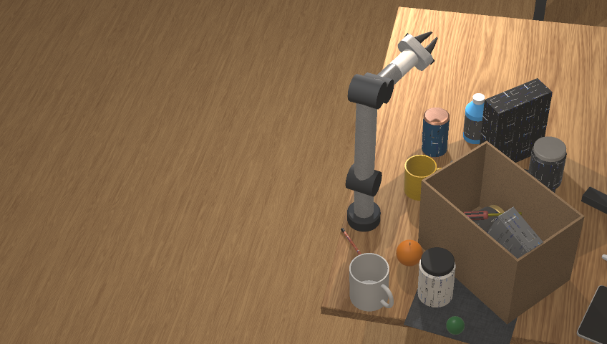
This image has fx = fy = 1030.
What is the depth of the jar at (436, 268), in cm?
240.3
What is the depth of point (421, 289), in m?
2.305
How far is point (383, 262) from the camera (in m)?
2.313
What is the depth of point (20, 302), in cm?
346.6
